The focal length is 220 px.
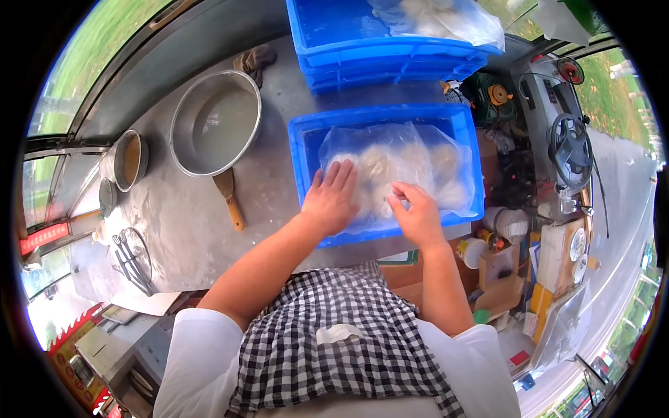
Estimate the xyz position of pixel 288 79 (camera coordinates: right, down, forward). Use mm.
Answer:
(-146, -381, 470)

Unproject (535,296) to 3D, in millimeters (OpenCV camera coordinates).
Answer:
(1296, 503, 939)

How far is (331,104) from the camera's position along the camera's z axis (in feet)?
1.588

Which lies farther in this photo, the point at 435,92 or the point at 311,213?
the point at 435,92

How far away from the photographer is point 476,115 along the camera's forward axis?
103.0cm

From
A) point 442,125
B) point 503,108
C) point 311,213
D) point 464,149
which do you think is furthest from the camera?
point 503,108

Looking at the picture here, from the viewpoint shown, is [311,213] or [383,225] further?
[383,225]

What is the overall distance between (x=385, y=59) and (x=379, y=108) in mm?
112

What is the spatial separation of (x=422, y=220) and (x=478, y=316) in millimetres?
1604

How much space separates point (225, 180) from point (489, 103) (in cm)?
135.2

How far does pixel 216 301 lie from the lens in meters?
0.257

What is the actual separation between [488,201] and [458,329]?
60.28 inches

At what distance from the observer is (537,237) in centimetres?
106.4

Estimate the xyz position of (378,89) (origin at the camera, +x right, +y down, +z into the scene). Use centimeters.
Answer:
(9.3, -34.1, 47.7)

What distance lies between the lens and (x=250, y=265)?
29.9 centimetres

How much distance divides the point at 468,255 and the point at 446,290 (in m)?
1.194

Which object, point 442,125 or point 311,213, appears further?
point 442,125

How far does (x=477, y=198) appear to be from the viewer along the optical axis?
0.465 metres

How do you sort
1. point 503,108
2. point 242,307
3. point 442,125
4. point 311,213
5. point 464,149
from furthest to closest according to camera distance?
point 503,108 → point 442,125 → point 464,149 → point 311,213 → point 242,307

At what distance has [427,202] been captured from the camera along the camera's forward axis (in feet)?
1.186

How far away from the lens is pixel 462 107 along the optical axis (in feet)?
1.377

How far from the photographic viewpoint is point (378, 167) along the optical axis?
47.7 cm

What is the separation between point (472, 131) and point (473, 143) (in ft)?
0.104
